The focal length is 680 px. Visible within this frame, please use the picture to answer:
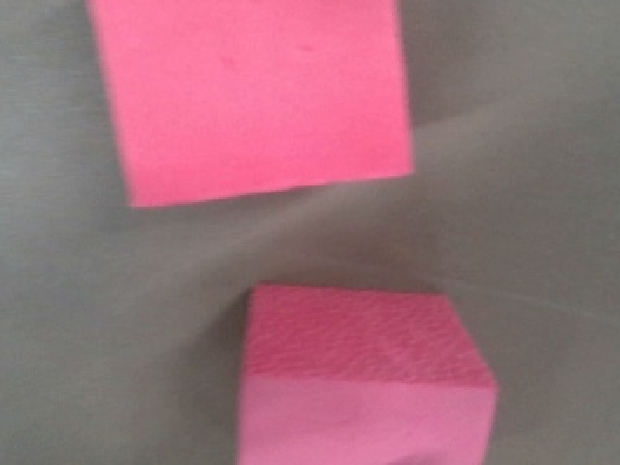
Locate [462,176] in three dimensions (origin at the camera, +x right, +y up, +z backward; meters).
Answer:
(0.045, 0.016, -0.202)

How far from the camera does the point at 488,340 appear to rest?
218 mm

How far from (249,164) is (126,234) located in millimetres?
81

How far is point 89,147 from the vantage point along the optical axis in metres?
0.199

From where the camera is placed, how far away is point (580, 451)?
0.230 meters

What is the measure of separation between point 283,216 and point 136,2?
0.088m

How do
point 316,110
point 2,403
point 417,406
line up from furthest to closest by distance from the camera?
point 2,403 > point 417,406 > point 316,110

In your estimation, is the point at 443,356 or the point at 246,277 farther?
the point at 246,277

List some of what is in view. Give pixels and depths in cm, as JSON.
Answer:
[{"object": "red block", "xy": [357, 436], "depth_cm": 16.0}]

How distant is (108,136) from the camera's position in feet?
0.650

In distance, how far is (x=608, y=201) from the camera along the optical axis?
0.205 meters

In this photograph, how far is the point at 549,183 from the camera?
0.203 m

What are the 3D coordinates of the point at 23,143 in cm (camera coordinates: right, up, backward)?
(-8.4, 2.6, -19.8)

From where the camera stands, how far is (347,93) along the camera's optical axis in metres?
0.136

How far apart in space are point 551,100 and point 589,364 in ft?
0.290

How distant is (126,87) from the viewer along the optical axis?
0.135 meters

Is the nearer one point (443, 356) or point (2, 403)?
point (443, 356)
